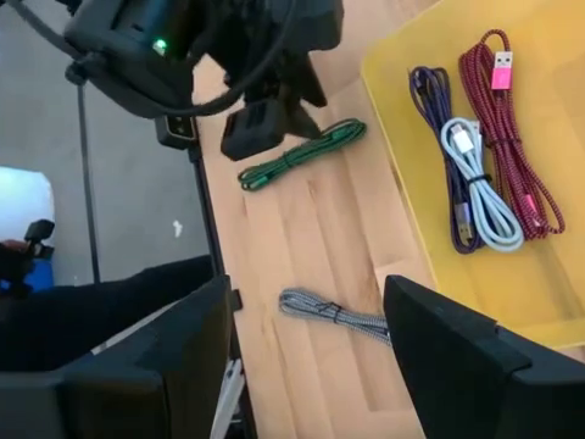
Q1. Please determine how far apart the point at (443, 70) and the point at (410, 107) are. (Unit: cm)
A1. 4.1

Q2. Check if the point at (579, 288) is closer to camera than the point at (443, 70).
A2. yes

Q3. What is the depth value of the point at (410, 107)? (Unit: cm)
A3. 37.0

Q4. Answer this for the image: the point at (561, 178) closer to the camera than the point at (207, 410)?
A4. no

